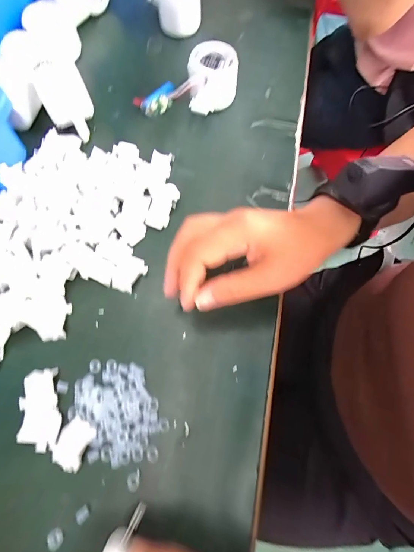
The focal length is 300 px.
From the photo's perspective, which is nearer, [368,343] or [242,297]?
[242,297]

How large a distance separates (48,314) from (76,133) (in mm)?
219

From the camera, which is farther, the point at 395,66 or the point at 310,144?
the point at 310,144

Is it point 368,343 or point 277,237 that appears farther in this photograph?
point 368,343

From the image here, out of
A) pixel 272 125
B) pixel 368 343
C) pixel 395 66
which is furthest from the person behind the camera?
pixel 395 66

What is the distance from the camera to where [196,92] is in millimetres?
348

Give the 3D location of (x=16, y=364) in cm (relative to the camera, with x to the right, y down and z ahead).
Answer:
(-17.3, 7.9, 28.2)

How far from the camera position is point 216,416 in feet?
0.873

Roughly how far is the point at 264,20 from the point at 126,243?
0.416 meters

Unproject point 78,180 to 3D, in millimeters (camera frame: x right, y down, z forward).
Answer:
(-141, -107, 331)

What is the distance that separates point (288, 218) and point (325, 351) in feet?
0.825

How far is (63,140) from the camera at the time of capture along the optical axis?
35.1 centimetres

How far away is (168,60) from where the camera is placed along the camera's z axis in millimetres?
411

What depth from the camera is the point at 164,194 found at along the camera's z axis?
329mm

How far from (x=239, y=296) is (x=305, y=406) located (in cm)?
23.3

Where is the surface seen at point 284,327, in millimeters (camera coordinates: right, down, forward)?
(113, 72, 428)

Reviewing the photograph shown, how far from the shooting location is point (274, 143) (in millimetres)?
366

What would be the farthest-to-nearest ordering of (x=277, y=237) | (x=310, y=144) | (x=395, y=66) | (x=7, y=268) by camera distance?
(x=310, y=144)
(x=395, y=66)
(x=7, y=268)
(x=277, y=237)

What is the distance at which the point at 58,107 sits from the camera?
13.54 inches

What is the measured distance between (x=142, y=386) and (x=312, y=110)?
67.5 cm

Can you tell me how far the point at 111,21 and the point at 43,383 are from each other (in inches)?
21.34

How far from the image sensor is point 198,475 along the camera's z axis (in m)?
0.254

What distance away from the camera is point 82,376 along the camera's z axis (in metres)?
0.276
